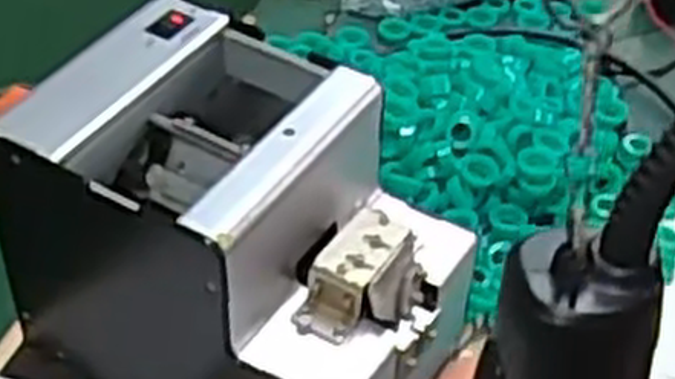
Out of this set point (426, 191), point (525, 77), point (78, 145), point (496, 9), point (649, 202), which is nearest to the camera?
point (649, 202)

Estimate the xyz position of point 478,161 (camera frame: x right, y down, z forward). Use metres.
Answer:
(0.081, -0.016, 0.687)

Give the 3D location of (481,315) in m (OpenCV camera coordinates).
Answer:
(0.077, 0.068, 0.638)

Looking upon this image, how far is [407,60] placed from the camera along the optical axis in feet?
2.526

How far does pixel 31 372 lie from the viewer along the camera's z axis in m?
0.600

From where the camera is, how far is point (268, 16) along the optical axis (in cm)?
83.2

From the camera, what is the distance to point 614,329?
26.6cm

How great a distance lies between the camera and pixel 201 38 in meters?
0.560

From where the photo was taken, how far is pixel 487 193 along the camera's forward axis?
0.683 metres

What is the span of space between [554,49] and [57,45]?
3.749ft

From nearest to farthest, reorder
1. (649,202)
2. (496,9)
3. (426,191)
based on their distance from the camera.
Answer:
1. (649,202)
2. (426,191)
3. (496,9)

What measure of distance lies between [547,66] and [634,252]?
52.5 cm

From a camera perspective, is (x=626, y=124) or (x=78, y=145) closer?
(x=78, y=145)

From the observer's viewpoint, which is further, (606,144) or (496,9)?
(496,9)

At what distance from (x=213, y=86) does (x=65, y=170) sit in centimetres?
10.6

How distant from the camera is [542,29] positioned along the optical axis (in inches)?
32.79

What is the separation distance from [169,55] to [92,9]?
132.3cm

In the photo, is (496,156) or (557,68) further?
(557,68)

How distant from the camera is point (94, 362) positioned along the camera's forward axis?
595mm

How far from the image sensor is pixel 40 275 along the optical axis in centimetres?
57.7

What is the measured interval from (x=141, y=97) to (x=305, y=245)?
9.8cm

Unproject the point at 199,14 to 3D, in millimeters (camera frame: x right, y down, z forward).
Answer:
(-64, -81, 569)

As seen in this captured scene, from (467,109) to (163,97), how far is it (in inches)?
8.80
